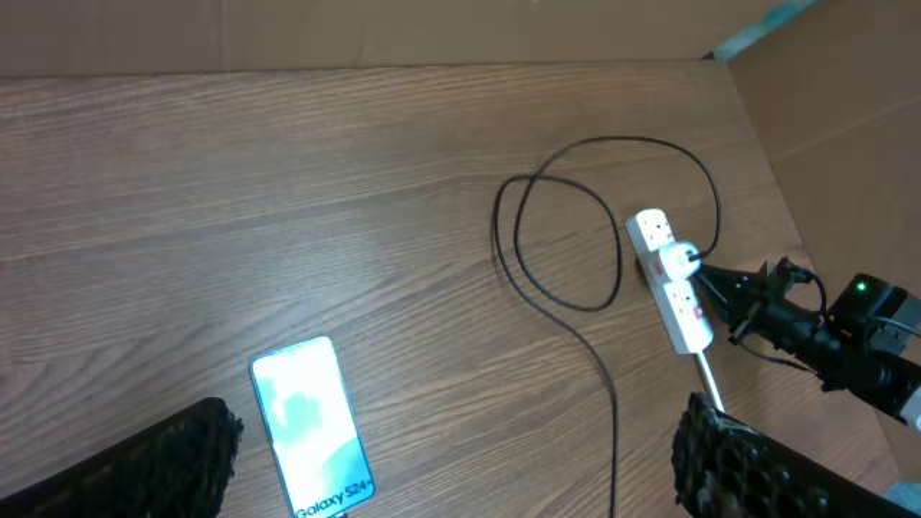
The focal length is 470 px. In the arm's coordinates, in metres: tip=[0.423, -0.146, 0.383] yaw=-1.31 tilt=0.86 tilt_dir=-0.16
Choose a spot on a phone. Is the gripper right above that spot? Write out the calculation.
Phone: pixel (308, 416)
Where the gripper would land: (281, 409)
Error right in the image ~ 0.025 m
Error up in the image ~ -0.006 m
Image right, in the arm's axes = (cos(yaw), sin(yaw)) = (cos(-1.31), sin(-1.31)) = (0.258, -0.966)
Image up, in the arm's axes = (-sin(yaw), cos(yaw)) = (0.966, 0.258)
Move = error right * image right + error up * image up = 0.025 * (0.258, -0.966) + (-0.006) * (0.966, 0.258) = (0.001, -0.026) m
New position = tip + move = (0.423, -0.146) + (0.001, -0.026) = (0.424, -0.172) m
Length of the move = sqrt(0.001**2 + (-0.026)**2) = 0.026 m
Lined up (within 0.02 m)? 0.026 >= 0.02, so no
